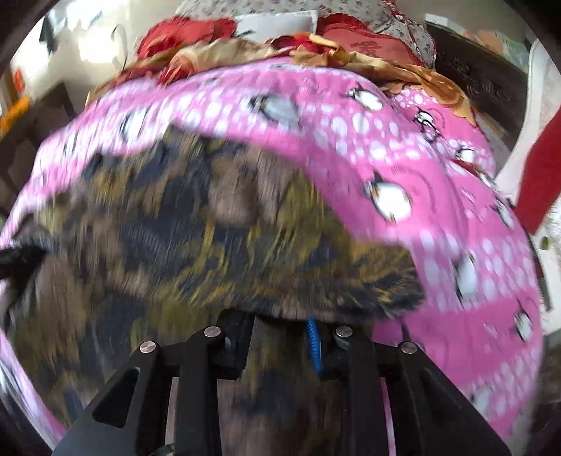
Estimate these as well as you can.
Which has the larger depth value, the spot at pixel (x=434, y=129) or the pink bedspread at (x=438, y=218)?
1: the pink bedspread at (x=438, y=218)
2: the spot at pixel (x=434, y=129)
2: the spot at pixel (x=434, y=129)

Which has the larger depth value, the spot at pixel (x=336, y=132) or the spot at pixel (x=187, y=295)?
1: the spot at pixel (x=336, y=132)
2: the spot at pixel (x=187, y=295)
1: the spot at pixel (x=336, y=132)

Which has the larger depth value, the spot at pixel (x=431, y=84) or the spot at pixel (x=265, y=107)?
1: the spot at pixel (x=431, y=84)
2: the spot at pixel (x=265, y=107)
1: the spot at pixel (x=431, y=84)

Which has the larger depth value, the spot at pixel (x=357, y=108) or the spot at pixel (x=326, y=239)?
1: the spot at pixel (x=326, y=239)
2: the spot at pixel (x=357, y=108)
2: the spot at pixel (x=357, y=108)

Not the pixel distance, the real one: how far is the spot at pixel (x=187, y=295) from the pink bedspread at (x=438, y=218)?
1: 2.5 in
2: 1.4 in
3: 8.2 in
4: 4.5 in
3: 8.2 in

